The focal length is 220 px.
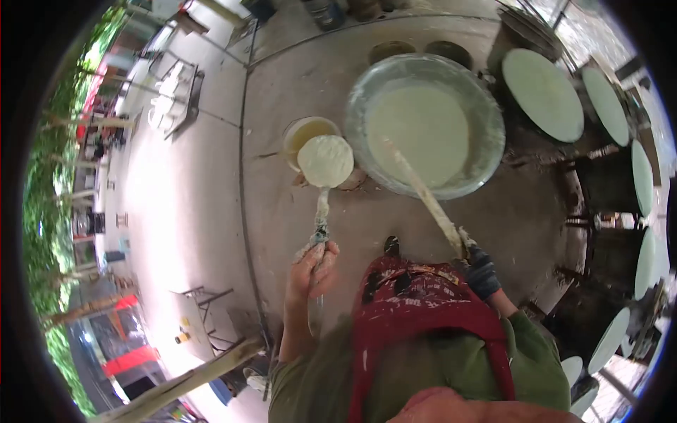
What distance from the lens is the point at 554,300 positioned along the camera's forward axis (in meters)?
1.09

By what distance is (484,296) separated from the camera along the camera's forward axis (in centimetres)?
38.4

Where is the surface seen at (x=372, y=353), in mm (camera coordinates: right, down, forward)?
(24, 163, 242)

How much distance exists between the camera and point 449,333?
0.799ft

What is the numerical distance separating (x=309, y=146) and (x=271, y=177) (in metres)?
1.36

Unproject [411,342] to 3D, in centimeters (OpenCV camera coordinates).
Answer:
(7.4, 15.2, 24.4)

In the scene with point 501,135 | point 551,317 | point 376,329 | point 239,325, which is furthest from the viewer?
point 239,325

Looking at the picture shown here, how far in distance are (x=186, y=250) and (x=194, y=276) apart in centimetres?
32.9

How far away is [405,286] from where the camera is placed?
0.47 m

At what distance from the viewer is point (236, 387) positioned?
1.39 metres

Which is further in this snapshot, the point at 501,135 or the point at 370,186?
the point at 370,186

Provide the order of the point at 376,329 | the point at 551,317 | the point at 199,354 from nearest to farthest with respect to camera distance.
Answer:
1. the point at 376,329
2. the point at 551,317
3. the point at 199,354

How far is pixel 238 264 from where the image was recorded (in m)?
1.67

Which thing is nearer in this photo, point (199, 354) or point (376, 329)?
point (376, 329)

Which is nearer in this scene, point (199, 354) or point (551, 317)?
point (551, 317)

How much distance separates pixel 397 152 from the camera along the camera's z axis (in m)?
0.46

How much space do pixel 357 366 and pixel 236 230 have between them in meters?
1.76

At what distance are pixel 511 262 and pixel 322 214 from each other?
1.39 m

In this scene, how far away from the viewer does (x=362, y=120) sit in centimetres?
75.6

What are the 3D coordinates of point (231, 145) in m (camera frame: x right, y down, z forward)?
(-1.105, -0.728, 1.655)

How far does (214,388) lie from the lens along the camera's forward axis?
1265 mm

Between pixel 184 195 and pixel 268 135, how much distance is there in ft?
4.51

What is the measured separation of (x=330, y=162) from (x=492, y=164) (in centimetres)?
57.9
